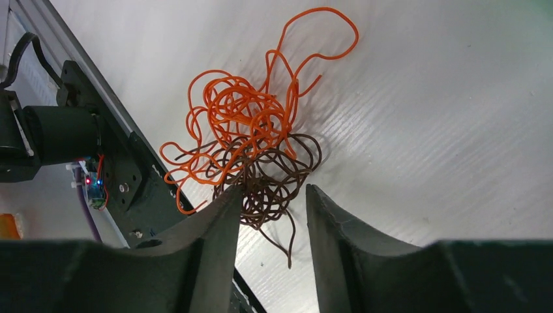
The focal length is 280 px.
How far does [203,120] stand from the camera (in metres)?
0.241

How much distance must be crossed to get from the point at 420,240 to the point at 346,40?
0.124m

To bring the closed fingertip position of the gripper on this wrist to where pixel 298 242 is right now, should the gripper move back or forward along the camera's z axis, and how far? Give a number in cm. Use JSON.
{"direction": "forward", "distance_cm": 5.5}

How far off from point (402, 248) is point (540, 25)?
0.128m

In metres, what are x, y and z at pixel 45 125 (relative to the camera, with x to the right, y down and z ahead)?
(-0.222, -0.031, 0.270)

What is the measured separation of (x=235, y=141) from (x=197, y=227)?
0.120 metres

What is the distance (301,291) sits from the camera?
0.210 metres

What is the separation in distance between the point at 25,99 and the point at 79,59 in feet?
0.673

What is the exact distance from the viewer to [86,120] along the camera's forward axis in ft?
0.988

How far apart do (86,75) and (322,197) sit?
34.9cm

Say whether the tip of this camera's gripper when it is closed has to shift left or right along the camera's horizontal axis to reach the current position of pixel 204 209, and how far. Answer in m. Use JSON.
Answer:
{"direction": "left", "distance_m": 0.025}

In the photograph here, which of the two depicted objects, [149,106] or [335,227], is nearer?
[335,227]

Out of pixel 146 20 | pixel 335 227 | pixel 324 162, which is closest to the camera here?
pixel 335 227

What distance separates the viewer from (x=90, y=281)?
0.105ft

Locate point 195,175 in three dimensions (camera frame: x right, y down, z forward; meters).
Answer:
(-0.067, 0.015, 0.238)

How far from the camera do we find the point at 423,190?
155 millimetres

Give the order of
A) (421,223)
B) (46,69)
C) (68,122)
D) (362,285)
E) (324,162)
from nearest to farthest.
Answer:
1. (362,285)
2. (421,223)
3. (324,162)
4. (68,122)
5. (46,69)

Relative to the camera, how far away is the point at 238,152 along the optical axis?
0.628 feet

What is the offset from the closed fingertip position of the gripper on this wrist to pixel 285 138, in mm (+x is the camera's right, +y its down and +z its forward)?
(8, -29, 36)

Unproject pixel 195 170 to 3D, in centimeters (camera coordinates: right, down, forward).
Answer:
(-7.0, 1.2, 25.1)

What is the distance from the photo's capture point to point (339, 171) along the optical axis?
0.592 ft

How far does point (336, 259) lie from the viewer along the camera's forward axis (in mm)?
67

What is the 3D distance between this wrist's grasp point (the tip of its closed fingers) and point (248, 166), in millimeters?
47

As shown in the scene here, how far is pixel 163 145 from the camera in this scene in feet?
0.903

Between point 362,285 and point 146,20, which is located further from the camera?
point 146,20

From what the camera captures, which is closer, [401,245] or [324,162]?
[401,245]

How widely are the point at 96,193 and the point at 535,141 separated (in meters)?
0.403
